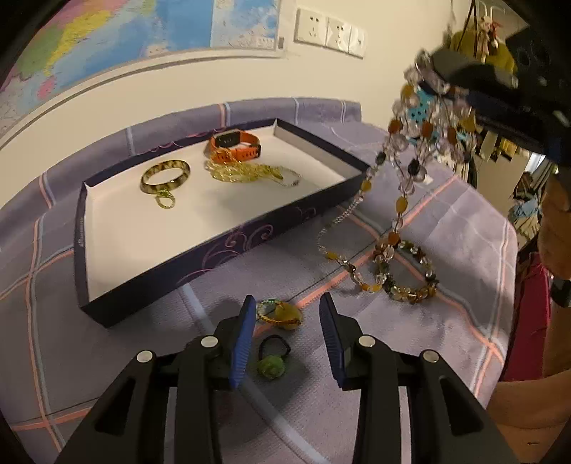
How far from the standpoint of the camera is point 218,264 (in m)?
0.154

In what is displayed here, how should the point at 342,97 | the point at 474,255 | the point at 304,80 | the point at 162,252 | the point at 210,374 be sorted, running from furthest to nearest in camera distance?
the point at 342,97 → the point at 304,80 → the point at 474,255 → the point at 162,252 → the point at 210,374

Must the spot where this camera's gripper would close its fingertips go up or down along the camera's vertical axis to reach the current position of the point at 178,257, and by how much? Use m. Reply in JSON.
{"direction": "up", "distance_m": 0.028}

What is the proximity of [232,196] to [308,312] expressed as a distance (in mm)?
135

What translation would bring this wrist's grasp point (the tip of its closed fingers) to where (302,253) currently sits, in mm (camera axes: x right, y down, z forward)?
(14, -29, 43)

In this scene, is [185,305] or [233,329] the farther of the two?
[185,305]

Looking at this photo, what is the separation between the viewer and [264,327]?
5.15 inches

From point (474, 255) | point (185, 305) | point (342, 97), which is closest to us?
point (185, 305)

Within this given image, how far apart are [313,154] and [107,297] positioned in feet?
0.943

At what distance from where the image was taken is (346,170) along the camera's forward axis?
256mm

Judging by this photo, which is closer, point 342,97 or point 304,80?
point 304,80

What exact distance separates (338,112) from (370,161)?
0.281 m

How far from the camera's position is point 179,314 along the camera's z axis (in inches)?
5.02

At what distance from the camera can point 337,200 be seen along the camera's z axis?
21.1 centimetres

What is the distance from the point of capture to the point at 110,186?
19.5 centimetres

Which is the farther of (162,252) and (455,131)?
(162,252)

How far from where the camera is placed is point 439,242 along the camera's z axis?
202mm

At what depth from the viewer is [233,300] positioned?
0.462 feet

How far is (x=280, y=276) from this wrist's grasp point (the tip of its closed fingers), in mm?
30

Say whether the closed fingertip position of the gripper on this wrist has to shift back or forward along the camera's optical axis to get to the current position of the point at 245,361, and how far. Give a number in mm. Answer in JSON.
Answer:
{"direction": "back", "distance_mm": 50}

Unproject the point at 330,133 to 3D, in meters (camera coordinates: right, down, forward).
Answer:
(0.083, -0.210, 0.361)

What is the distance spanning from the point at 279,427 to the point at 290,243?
0.135 m

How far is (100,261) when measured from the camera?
0.139 meters

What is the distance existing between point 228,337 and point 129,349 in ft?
0.286

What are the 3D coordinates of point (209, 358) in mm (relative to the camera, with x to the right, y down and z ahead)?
(-28, 41, 68)

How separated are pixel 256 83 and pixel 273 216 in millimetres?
345

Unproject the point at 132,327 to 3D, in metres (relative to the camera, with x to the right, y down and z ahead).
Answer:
(-0.103, 0.054, 0.114)
